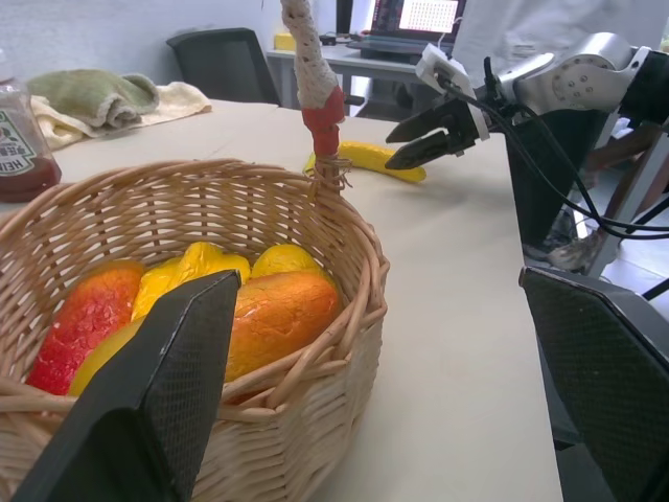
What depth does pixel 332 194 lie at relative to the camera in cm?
24.7

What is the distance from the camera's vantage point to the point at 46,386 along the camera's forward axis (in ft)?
0.656

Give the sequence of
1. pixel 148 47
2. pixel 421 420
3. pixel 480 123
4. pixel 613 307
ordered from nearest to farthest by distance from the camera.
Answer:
pixel 613 307
pixel 421 420
pixel 480 123
pixel 148 47

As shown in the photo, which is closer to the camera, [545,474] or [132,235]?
[545,474]

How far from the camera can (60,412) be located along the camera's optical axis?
10.8 centimetres

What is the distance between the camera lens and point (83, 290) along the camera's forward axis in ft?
0.794

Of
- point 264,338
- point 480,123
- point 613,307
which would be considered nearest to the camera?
point 613,307

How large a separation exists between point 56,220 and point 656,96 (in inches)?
19.57

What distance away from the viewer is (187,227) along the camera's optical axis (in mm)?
296

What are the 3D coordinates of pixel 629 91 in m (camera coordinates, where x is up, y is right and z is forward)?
(0.153, 0.280, 0.385)

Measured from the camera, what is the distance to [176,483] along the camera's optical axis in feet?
0.210

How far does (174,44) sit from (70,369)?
0.936m

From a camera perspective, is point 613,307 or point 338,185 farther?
point 338,185

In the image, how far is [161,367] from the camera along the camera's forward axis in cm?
6.1

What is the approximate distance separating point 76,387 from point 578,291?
167mm

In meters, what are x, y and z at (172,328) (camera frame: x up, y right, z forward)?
(-0.012, -0.026, 0.067)

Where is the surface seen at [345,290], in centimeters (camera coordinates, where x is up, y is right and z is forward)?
(-2.3, 0.7, 25.5)

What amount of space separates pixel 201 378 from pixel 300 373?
0.066 metres

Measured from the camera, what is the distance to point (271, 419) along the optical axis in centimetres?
13.3

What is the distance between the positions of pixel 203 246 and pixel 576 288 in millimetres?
234

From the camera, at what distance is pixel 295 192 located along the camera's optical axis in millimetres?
266

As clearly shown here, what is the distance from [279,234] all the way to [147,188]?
0.302 feet

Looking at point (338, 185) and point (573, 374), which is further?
point (338, 185)
